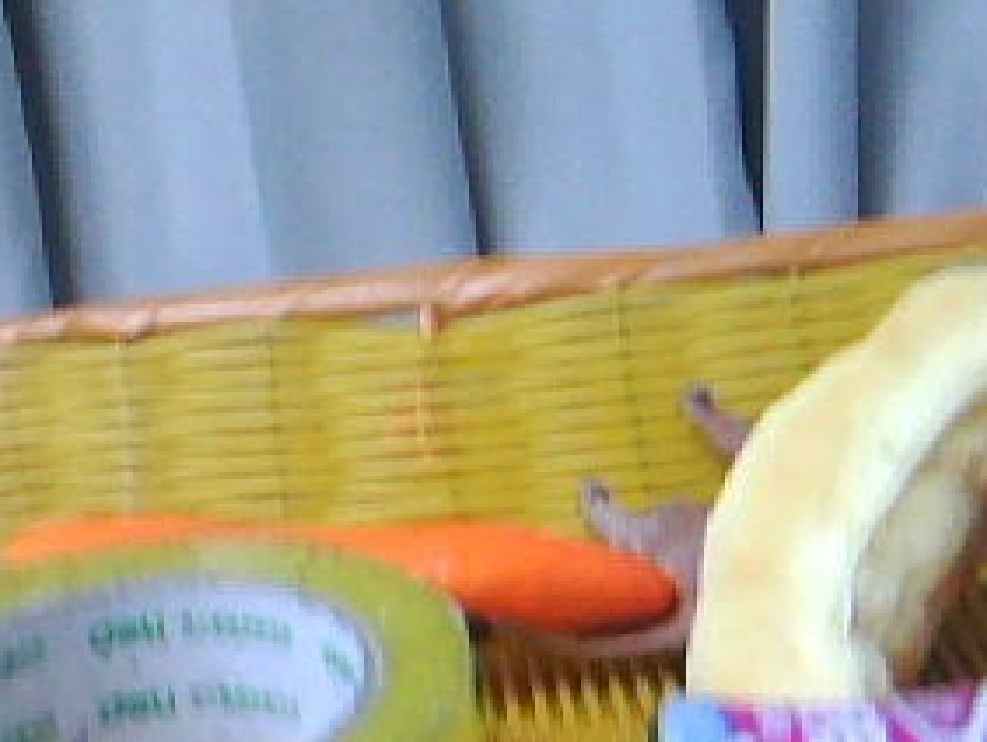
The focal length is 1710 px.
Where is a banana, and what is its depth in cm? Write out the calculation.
Pixel: (855, 505)
Opposite edges: (792, 390), (986, 534)
Apparent span = sqrt((986 - 792)^2 + (534 - 390)^2) = 242 px
True span ≈ 4.9 cm
Depth = focal length * true span / apparent span = 1710 * 4.9 / 242 = 34.6 cm
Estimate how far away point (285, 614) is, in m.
0.311
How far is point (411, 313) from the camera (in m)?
0.435
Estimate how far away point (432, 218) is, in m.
0.624
